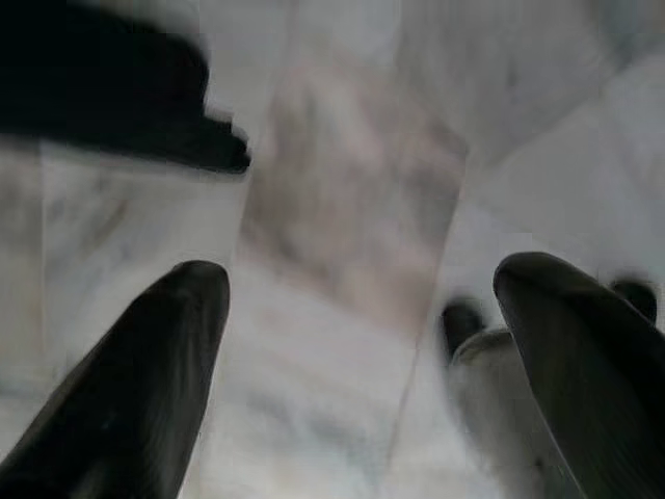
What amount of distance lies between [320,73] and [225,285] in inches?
23.72

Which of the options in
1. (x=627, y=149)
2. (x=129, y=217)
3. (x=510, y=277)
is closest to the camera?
(x=510, y=277)

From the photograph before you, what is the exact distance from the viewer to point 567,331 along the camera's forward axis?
0.07 metres

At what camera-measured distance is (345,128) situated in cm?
63.8

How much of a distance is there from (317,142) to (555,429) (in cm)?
59.9

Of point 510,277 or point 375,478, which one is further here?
point 375,478

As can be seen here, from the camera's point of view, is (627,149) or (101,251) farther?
(101,251)

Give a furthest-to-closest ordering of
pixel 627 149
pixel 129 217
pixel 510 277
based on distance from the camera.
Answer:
pixel 129 217 > pixel 627 149 > pixel 510 277

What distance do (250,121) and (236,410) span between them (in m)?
0.46

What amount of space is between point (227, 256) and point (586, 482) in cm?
63.1

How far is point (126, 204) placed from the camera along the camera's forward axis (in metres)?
0.68

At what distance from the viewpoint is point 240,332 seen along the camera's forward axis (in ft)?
2.19

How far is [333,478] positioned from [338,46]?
666mm

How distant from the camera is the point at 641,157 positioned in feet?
1.95

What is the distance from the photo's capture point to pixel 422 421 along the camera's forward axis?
2.105 feet

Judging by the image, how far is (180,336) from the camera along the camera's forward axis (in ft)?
0.23

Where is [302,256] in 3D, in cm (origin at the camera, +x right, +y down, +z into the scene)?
(-5.0, 1.3, 65.2)

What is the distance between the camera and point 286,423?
2.177 feet

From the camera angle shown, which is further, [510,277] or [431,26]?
[431,26]

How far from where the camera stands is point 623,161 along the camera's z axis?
597 millimetres

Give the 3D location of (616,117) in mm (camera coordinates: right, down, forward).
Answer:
(400, -185, 596)

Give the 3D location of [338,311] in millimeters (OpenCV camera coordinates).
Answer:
(5, 97, 649)

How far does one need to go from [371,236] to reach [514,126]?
0.26 metres
